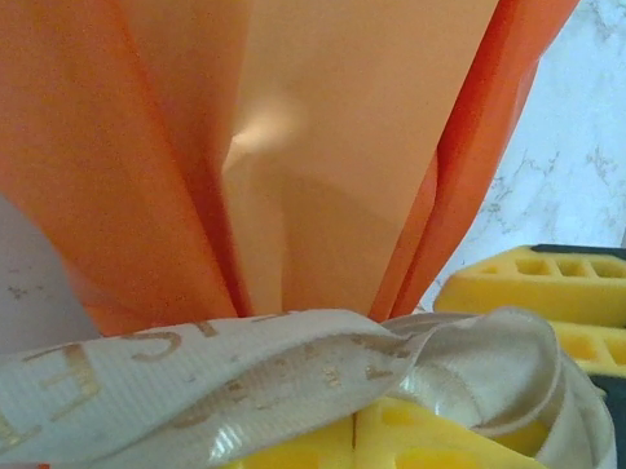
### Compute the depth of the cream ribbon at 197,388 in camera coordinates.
6.1 centimetres.

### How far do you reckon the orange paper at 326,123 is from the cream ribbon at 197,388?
5.0 centimetres.

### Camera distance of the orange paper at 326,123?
8.9 centimetres.

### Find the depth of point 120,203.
8.2 centimetres.

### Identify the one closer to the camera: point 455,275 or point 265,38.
Point 265,38.

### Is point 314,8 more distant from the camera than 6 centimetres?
Yep.

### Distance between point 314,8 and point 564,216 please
33.7 centimetres.

